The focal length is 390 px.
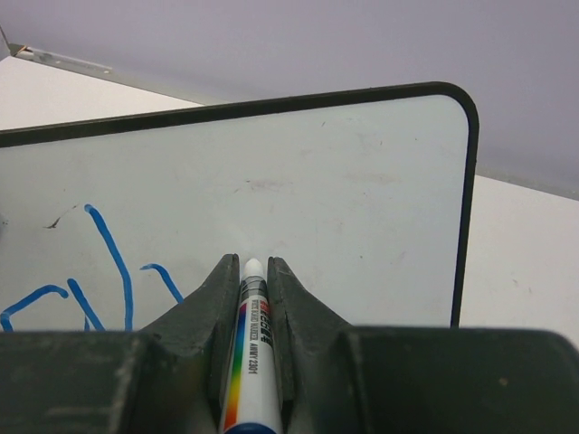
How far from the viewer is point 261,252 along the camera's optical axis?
184mm

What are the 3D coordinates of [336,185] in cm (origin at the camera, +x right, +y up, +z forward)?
(2.2, 1.5, 18.5)

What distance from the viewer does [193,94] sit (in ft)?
2.15

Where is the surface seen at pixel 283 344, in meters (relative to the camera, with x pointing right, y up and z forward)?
(-0.001, -0.022, 0.067)

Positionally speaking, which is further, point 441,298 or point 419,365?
point 441,298

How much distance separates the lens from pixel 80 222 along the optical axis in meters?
0.15

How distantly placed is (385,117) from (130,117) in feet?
0.36

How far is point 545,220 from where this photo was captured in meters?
0.53

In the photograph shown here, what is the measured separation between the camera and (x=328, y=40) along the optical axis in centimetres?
52.4

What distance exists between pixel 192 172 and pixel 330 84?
1.494 ft

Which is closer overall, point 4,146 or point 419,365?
point 419,365

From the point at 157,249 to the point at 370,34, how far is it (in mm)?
443

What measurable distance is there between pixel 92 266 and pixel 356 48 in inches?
18.34

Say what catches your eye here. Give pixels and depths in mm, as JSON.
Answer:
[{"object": "white marker", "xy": [251, 349], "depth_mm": 88}]

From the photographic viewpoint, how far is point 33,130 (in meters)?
0.14

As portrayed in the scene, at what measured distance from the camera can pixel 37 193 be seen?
0.483 feet

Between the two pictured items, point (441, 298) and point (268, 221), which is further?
point (441, 298)

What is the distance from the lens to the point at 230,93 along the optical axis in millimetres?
634
